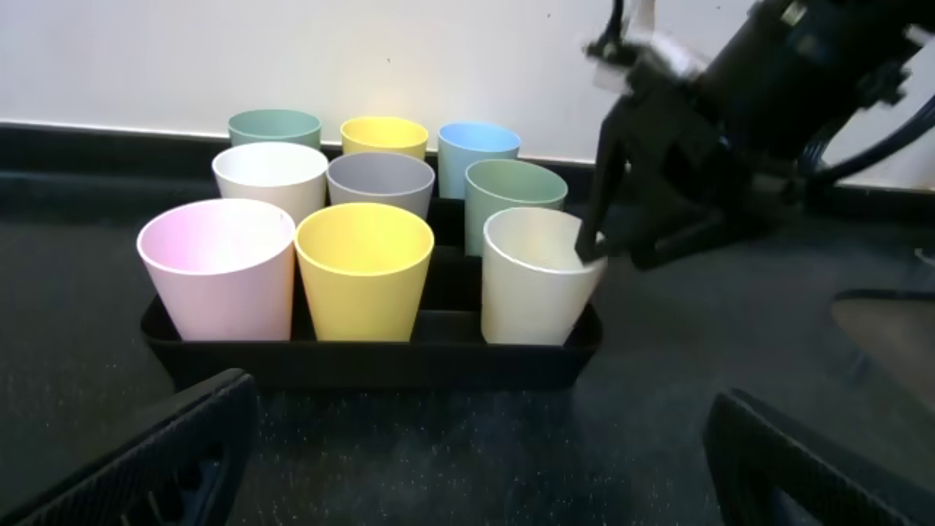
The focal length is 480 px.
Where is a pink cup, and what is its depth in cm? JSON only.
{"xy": [215, 249], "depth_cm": 26.7}
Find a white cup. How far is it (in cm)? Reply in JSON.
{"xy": [541, 284], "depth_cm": 25.1}
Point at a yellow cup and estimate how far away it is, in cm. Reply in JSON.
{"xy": [365, 241], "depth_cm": 29.0}
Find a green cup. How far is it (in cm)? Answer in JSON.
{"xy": [512, 183], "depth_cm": 37.1}
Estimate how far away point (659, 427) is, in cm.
28.0
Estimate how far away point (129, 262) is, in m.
0.359
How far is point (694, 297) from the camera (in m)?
0.402
